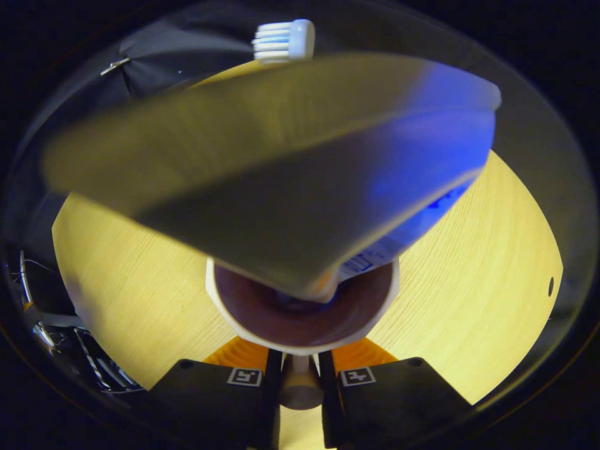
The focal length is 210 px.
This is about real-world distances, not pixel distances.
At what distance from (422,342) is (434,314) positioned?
0.036m

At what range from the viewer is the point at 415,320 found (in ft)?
0.513

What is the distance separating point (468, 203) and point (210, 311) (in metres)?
0.337

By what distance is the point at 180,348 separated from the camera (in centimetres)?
14.9

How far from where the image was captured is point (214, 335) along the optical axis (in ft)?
0.515

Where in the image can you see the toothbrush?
(284, 39)

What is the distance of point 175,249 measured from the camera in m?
0.187

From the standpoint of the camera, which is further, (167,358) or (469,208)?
(469,208)

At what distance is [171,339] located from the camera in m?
0.152

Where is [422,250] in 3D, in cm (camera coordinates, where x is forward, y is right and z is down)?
(18.0, 12.6, 2.8)

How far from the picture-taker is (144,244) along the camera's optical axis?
0.624 feet

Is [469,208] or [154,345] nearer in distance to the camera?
[154,345]

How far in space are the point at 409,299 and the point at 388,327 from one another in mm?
38

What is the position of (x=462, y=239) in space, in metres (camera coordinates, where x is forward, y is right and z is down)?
(0.182, 0.193, 0.016)

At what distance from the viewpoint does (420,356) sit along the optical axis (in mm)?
141

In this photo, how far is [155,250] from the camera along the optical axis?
187 mm

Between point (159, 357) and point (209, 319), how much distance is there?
109 millimetres

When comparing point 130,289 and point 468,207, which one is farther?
point 468,207
